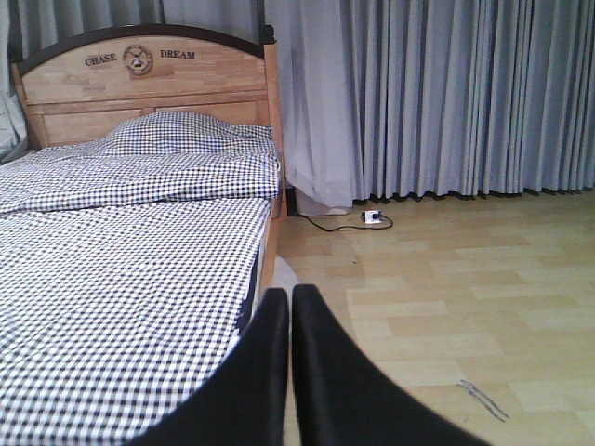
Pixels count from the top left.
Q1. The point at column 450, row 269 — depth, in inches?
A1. About 74.9 inches

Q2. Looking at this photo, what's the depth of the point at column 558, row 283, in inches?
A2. About 76.4 inches

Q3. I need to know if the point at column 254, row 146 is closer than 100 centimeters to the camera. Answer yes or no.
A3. No

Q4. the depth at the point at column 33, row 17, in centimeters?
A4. About 255.4 centimeters

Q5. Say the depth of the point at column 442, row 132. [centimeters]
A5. About 256.2 centimeters

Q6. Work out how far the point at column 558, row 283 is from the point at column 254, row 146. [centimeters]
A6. About 138.3 centimeters

